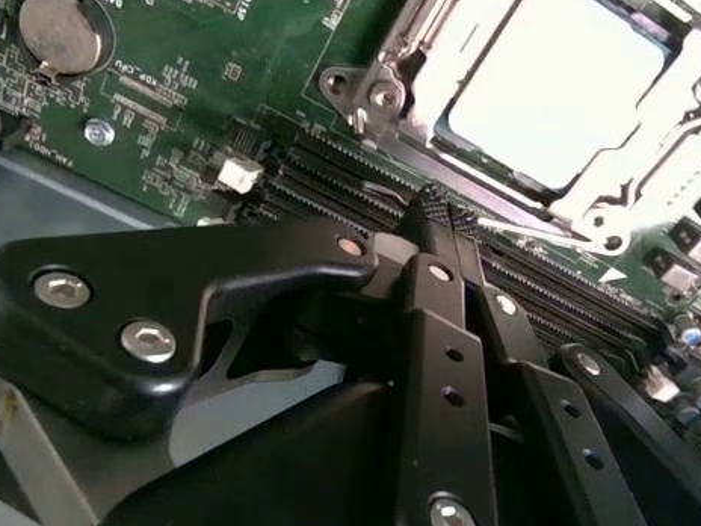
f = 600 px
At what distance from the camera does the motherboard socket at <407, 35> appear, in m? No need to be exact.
0.15 metres
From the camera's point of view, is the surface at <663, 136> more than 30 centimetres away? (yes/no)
no
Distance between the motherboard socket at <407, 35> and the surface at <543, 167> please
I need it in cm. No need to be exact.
5 centimetres
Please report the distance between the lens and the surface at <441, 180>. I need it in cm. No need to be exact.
17 centimetres
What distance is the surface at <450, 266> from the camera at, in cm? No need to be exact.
12 centimetres
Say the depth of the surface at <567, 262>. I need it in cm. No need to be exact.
18 centimetres
